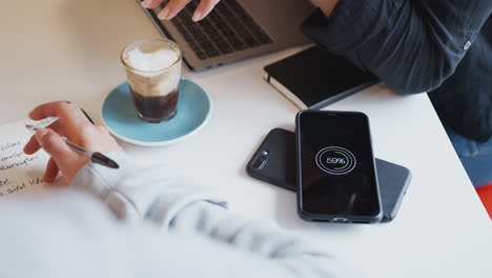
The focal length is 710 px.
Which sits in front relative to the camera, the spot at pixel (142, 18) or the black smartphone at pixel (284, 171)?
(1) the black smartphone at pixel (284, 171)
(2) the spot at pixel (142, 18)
1
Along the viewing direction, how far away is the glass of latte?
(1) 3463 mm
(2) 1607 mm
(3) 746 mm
3
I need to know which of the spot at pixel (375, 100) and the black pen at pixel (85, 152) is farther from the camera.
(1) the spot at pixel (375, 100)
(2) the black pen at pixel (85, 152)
1
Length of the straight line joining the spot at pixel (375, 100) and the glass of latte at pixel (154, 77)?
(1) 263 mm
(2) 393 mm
1
